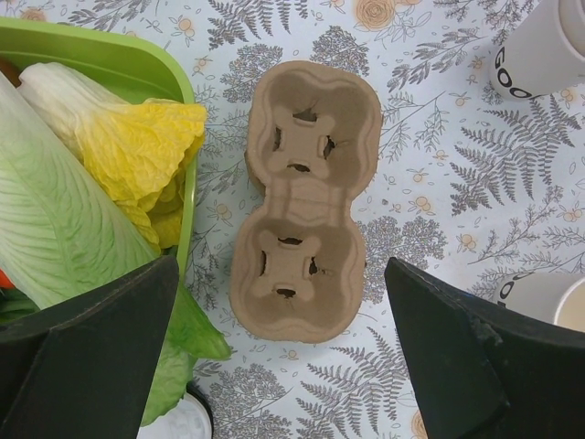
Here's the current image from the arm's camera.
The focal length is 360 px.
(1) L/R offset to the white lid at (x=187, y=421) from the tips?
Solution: 0.092 m to the left
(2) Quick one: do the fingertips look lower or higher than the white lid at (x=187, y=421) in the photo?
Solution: higher
